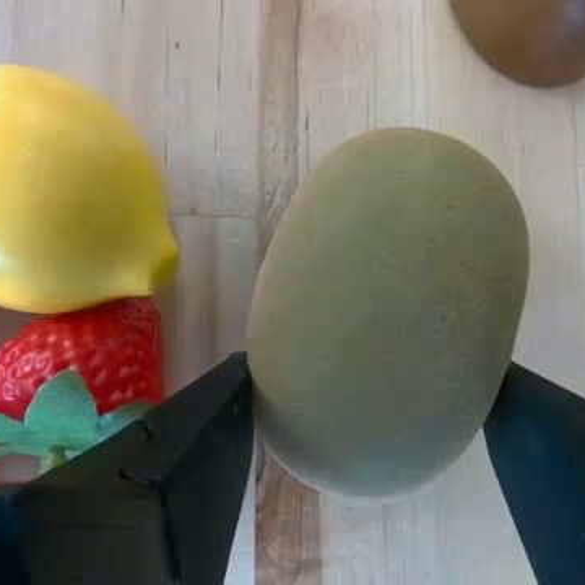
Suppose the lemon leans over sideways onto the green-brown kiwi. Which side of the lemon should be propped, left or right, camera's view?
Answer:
right
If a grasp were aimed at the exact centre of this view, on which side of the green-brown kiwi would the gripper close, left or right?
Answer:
left
